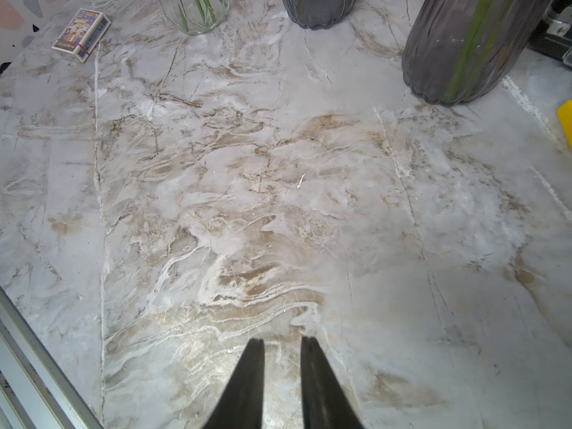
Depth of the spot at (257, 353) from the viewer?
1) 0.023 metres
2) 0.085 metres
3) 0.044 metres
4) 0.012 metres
2
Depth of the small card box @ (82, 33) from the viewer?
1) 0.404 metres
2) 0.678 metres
1
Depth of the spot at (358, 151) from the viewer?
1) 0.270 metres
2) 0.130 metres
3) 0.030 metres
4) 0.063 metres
1
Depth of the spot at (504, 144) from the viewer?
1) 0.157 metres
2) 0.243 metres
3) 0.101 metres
2
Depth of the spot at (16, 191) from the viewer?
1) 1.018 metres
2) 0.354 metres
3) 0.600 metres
2
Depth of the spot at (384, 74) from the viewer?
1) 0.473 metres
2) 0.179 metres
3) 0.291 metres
3
